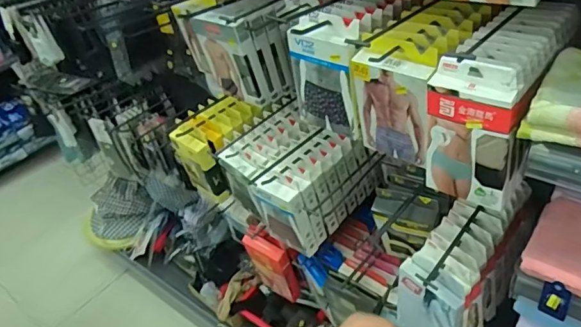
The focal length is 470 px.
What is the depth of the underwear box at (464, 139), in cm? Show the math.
Opposite edges: (475, 58), (471, 204)
Real size ~ 19.8 cm
Apparent size = sqrt((475 - 471)**2 + (204 - 58)**2) = 146 px
Depth = focal length * real size / apparent size = 470 * 19.8 / 146 = 63.7 cm
